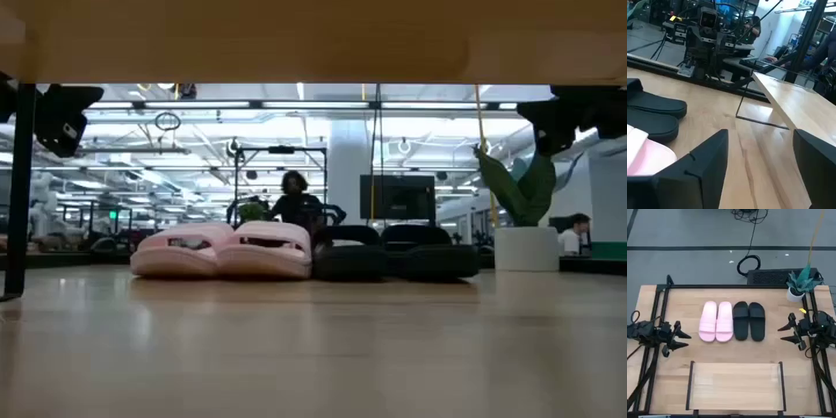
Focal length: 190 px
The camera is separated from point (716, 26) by 568mm.
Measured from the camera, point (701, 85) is 747mm away.
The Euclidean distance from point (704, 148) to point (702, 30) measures 539mm.
